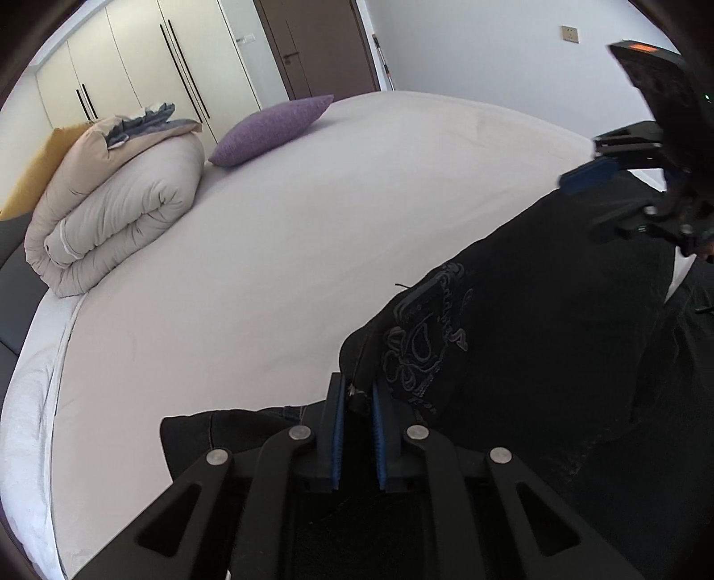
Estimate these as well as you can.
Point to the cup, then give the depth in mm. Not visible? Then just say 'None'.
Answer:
None
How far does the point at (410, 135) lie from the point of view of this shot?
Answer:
545 mm
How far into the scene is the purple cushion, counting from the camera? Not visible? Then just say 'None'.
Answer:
693 mm
